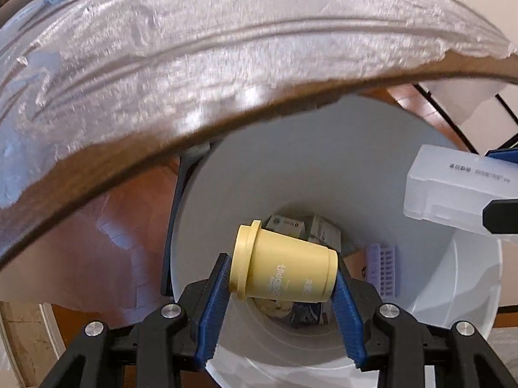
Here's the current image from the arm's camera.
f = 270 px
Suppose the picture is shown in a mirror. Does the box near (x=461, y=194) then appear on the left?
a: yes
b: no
a
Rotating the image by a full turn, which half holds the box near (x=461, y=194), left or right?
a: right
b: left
a
